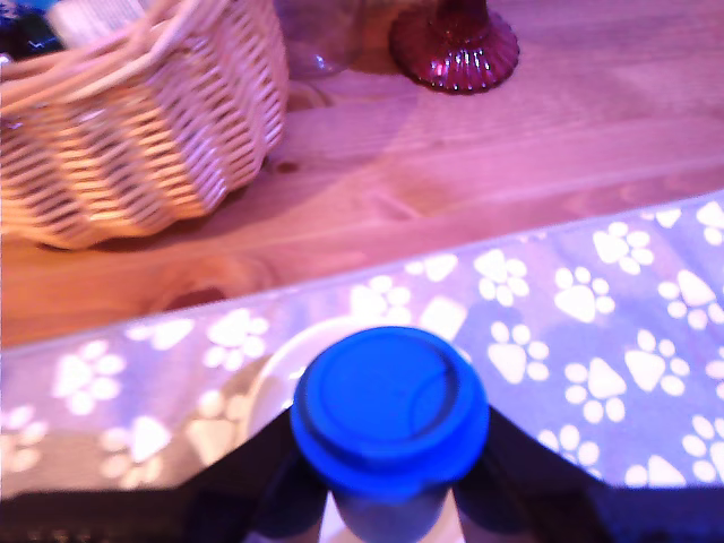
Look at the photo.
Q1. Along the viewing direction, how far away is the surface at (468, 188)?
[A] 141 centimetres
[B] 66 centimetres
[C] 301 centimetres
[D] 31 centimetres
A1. [D] 31 centimetres

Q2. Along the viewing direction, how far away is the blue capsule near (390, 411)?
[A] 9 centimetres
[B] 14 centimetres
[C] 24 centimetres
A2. [A] 9 centimetres

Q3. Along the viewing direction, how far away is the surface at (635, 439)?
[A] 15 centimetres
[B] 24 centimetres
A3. [B] 24 centimetres

